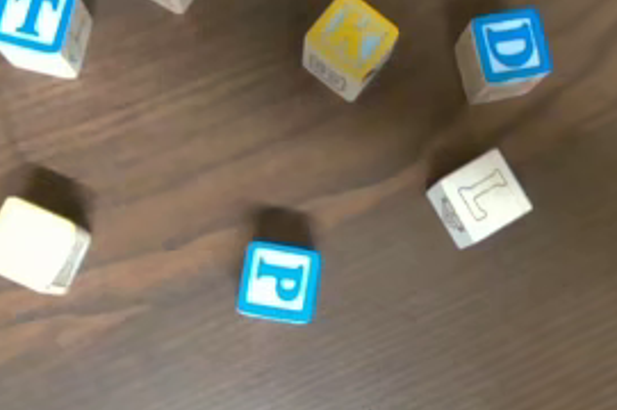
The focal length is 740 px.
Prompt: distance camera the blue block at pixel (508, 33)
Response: Approximately 32.5 centimeters.

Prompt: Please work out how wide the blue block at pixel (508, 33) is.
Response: Probably around 3.1 centimeters.

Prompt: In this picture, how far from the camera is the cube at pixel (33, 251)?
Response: I'd say 29.6 centimeters.

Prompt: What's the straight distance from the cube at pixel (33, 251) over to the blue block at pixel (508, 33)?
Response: I get 22.2 centimeters.

